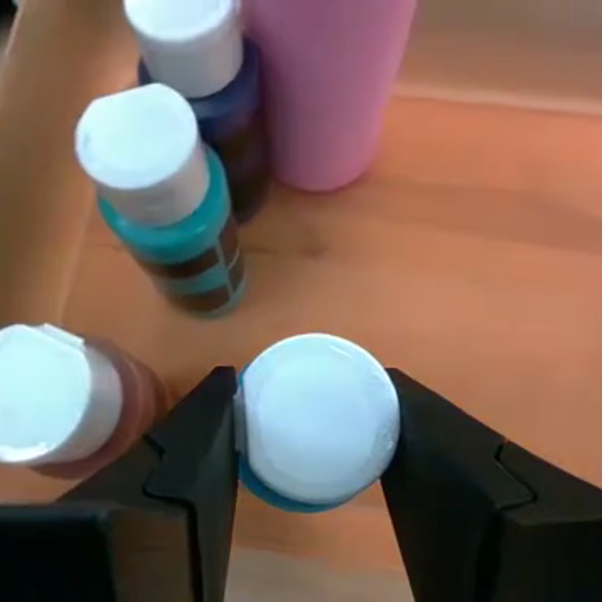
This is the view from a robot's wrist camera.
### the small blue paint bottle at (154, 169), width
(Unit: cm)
around 3.2 cm

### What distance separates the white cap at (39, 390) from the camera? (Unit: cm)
around 10.2 cm

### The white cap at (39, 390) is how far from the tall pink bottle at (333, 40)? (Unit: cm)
around 11.1 cm

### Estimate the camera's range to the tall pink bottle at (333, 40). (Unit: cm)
around 13.9 cm

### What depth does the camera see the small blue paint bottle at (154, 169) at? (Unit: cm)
around 11.7 cm

